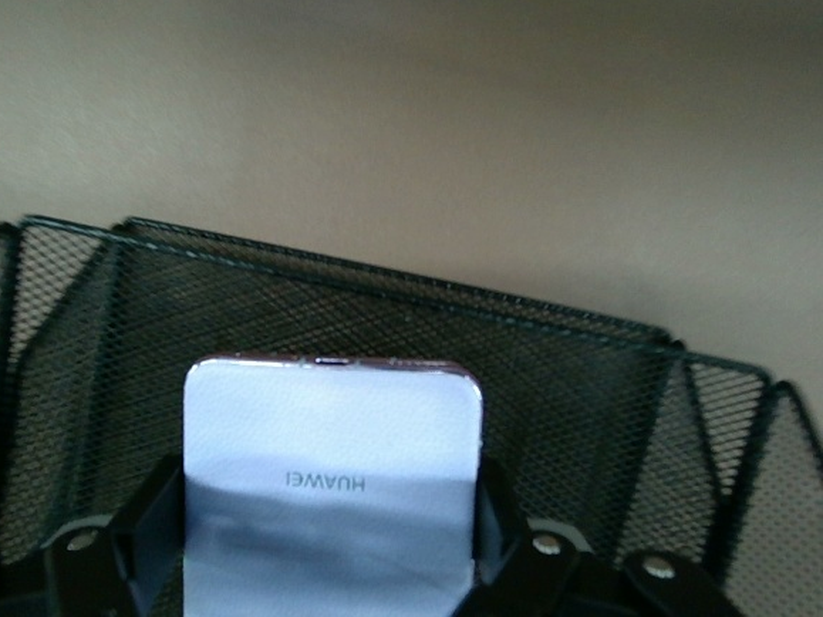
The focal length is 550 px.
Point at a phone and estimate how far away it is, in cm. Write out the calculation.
Location: (330, 484)
Opposite edges: (185, 486), (475, 486)
Size in pixels = 475 - 185 = 290 px
Physical size ≈ 7.2 cm
Distance from the camera = focal length * physical size / size in pixels = 550 * 7.2 / 290 = 13.7 cm
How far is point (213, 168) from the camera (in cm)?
23.1
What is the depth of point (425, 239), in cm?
23.4
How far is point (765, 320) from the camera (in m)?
0.238
